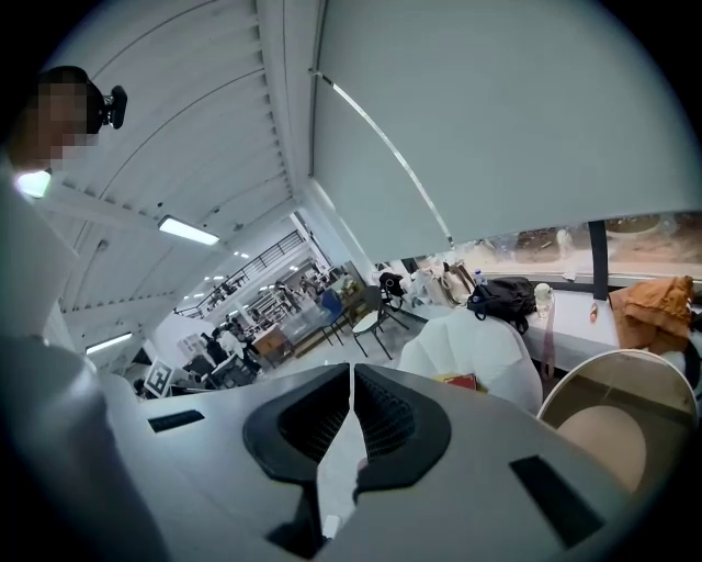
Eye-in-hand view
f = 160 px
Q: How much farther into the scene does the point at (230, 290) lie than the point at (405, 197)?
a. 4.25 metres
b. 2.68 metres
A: b. 2.68 metres
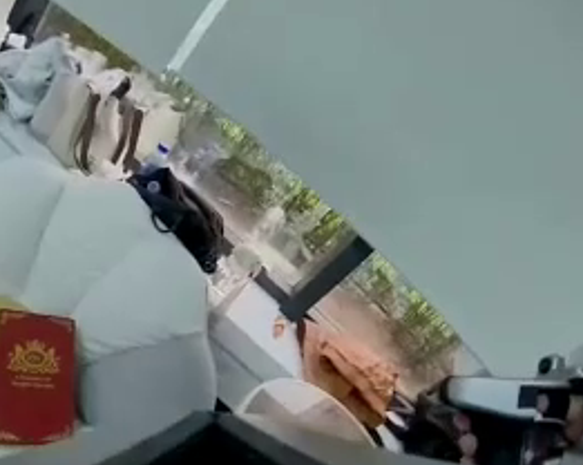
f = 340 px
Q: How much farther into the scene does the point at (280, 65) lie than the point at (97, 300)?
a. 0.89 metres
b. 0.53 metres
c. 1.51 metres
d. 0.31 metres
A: d. 0.31 metres
